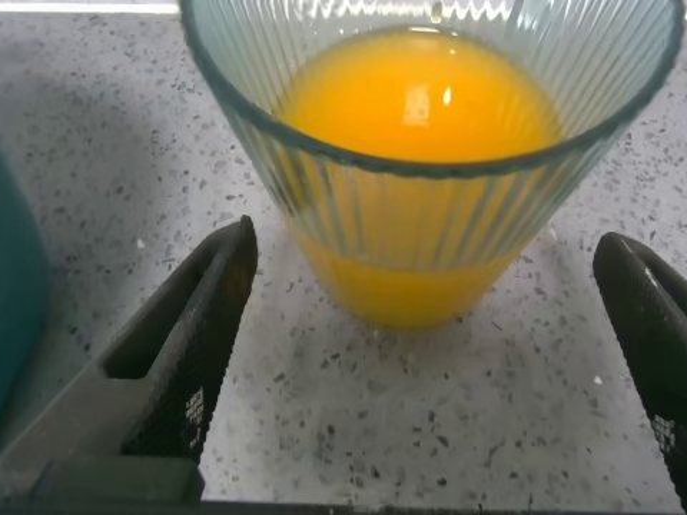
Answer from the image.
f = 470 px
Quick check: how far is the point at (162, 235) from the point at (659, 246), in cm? Roughly 19.1 centimeters.
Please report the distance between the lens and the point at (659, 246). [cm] Its depth is about 16.7 centimeters.
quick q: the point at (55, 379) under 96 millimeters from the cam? Nope
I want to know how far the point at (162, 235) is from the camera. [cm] 18.4 centimeters, roughly.
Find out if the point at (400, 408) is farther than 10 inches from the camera Nope
